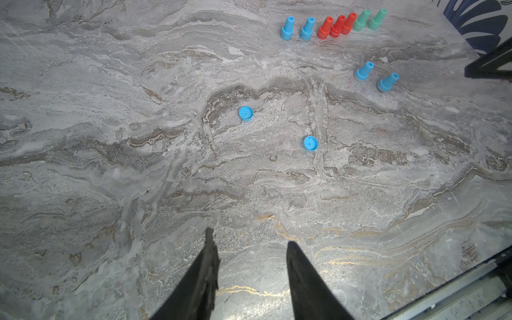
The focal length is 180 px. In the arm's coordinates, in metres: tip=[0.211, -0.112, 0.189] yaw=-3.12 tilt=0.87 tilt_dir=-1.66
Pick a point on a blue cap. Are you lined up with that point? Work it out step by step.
Blue cap: pixel (310, 143)
Where the gripper would land, going straight down: (236, 238)
Offset right in the image ≈ 0.129 m
Offset up in the image ≈ 0.146 m
Image right, in the arm's axes = (cos(yaw), sin(yaw)) = (cos(-3.12), sin(-3.12)) = (-1.000, -0.022)
Image up, in the arm's axes = (-sin(yaw), cos(yaw)) = (0.022, -1.000)
Move = offset right × image right + offset up × image up = 0.129 × (-1.000, -0.022) + 0.146 × (0.022, -1.000) = (-0.126, -0.149) m
Target = tip + move = (0.211, -0.112) + (-0.126, -0.149) = (0.085, -0.261) m
Distance to move = √((-0.126)² + (-0.149)²) = 0.195 m
Lined up (within 0.02 m)? 0.195 ≥ 0.02, so no
